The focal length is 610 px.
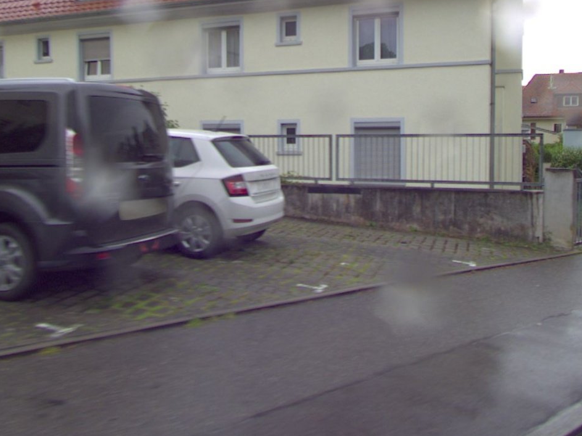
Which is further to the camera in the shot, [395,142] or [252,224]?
[395,142]

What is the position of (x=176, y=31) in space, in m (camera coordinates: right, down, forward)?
(-3.19, -5.01, 16.65)

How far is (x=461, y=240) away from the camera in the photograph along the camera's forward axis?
937 cm

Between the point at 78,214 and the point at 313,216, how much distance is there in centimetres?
660

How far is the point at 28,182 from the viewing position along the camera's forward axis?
4858 mm

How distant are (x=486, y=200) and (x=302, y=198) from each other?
10.3 ft

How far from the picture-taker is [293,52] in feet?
50.8

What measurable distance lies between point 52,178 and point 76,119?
0.49 meters

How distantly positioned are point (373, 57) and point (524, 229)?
674 centimetres

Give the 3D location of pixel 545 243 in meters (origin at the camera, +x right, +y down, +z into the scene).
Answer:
(3.89, 0.37, 9.63)

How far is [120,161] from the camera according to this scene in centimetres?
516

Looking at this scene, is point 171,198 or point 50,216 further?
point 171,198

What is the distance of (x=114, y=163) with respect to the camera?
511 cm

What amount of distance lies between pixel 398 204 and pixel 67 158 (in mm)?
6769

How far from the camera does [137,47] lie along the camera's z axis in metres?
17.2

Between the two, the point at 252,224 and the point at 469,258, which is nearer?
the point at 252,224

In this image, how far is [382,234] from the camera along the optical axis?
9.39 m

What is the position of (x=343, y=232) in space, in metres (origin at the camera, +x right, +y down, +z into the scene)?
(0.79, 0.20, 9.40)

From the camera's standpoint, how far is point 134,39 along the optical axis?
1716 cm

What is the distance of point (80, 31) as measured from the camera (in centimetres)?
1779

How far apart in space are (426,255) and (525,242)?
2524 mm

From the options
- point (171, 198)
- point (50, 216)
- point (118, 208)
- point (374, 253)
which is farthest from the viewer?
point (374, 253)

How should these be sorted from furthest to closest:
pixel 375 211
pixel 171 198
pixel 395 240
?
pixel 375 211 > pixel 395 240 > pixel 171 198
